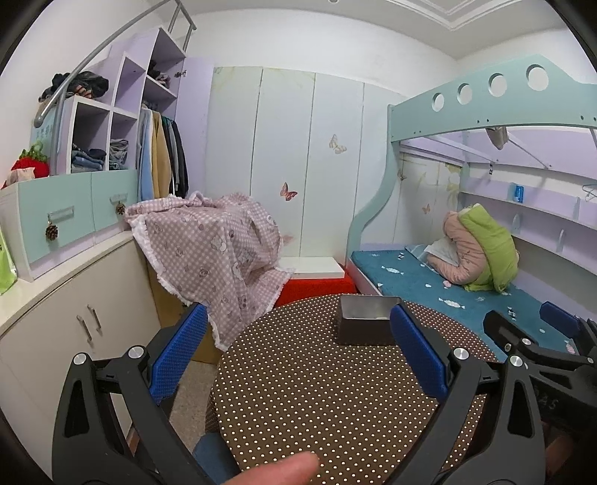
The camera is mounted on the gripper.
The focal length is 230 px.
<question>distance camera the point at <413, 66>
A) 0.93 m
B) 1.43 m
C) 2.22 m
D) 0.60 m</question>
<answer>B</answer>
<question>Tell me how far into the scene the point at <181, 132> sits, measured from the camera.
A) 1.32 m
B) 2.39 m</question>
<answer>A</answer>
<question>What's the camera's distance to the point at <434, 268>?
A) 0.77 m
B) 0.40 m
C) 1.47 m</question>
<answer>C</answer>
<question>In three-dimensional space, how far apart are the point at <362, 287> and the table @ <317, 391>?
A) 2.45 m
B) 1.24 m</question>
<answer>B</answer>
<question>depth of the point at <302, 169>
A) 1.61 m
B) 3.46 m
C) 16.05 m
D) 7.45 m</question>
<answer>A</answer>
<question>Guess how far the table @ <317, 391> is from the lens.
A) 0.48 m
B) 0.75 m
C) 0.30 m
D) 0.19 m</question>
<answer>C</answer>
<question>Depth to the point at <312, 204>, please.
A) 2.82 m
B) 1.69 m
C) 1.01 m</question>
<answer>B</answer>
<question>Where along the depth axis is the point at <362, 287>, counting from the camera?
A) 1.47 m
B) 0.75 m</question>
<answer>A</answer>
